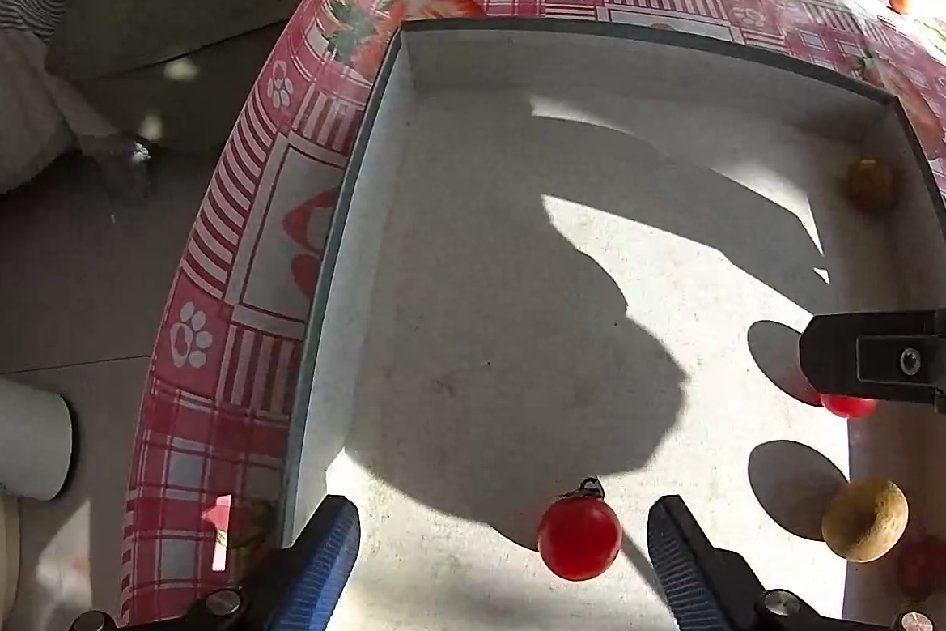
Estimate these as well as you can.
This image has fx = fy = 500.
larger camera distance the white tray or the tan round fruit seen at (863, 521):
white tray
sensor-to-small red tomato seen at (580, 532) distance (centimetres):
11.8
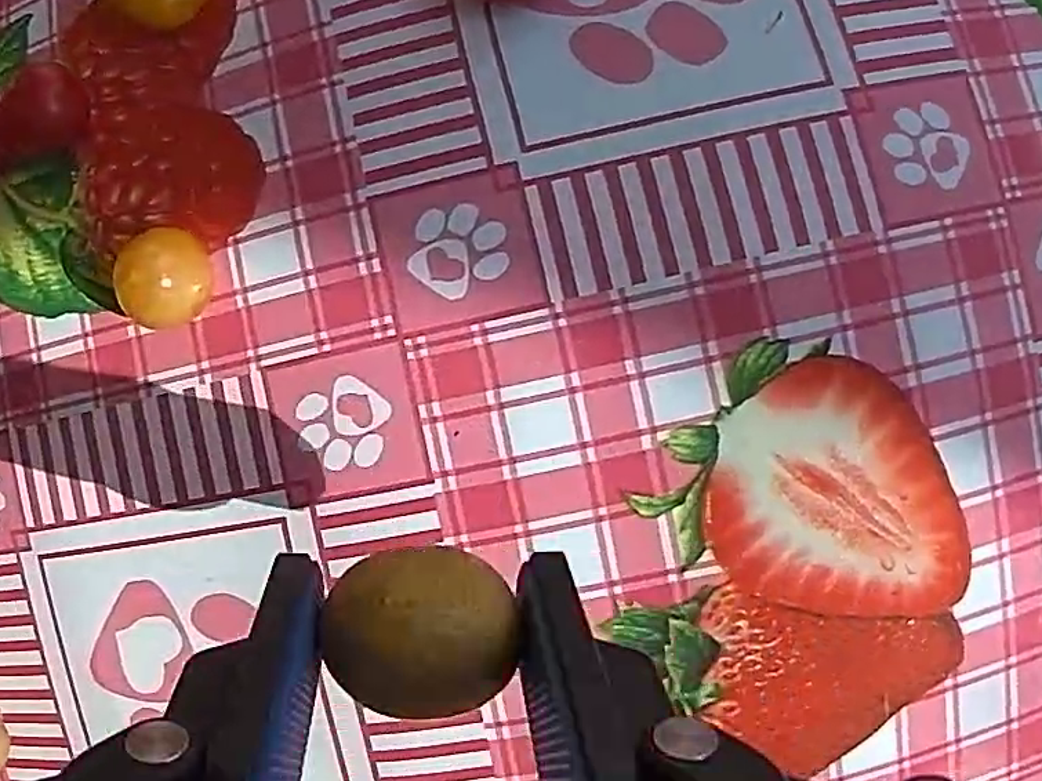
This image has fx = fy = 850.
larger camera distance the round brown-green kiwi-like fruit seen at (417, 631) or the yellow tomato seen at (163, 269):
yellow tomato
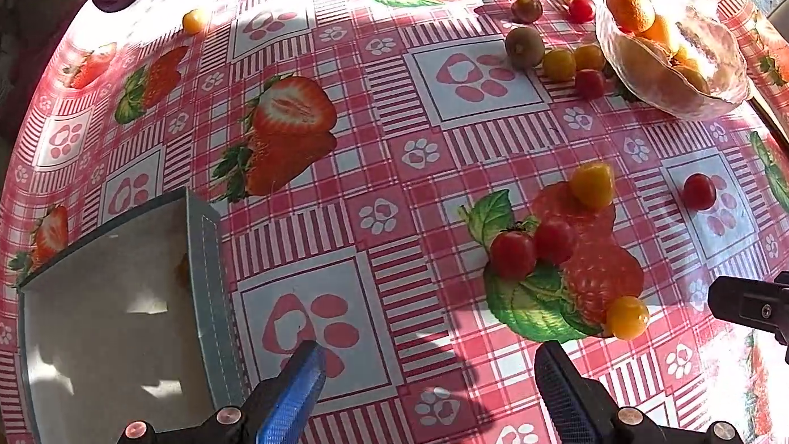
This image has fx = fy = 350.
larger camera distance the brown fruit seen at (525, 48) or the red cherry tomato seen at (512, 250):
brown fruit
